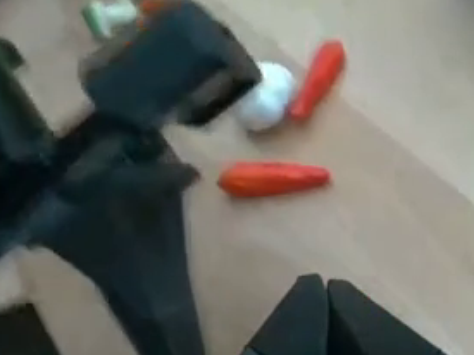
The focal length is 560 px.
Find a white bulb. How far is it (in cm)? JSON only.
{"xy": [264, 104], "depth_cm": 28.3}
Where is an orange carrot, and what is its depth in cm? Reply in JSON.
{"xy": [330, 61], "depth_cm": 30.0}
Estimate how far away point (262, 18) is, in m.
0.36
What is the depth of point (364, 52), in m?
0.31
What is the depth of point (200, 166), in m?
0.30
